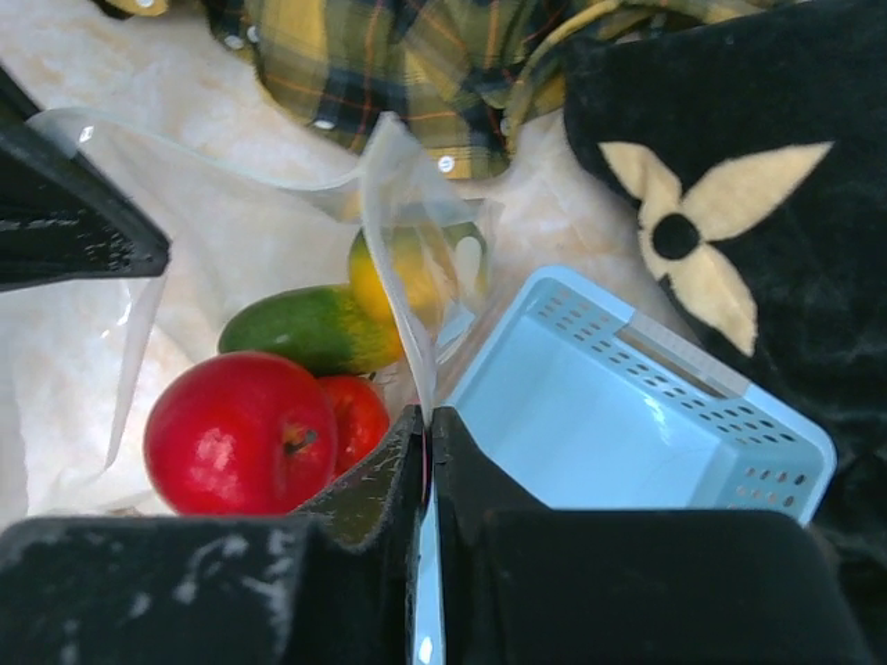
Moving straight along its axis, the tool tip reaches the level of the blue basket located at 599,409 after 5.2 in.
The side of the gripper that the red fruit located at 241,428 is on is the left.
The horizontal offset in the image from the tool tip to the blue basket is 4.6 in to the right.
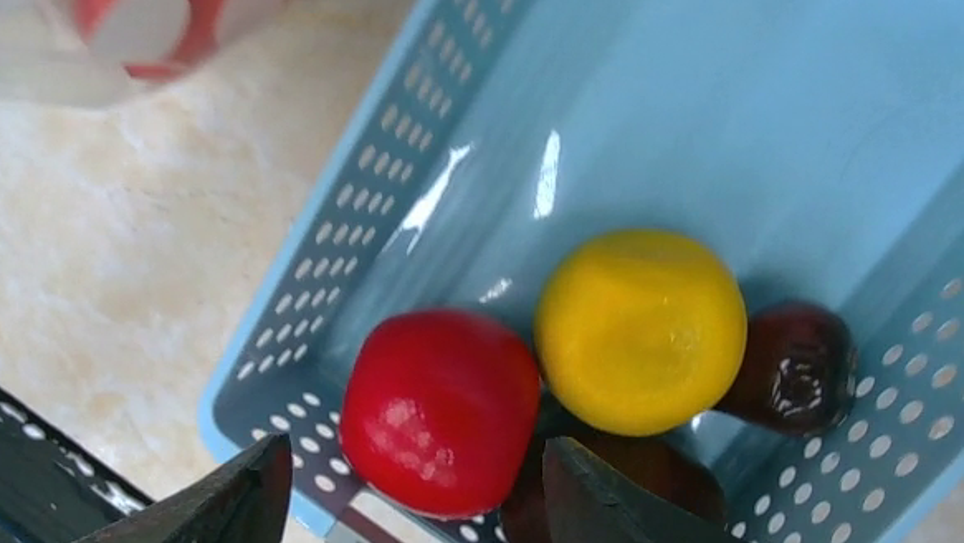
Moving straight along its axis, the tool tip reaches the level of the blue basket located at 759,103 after 6.1 in.
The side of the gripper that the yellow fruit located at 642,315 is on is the right.
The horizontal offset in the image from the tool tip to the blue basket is 5.2 in to the right.
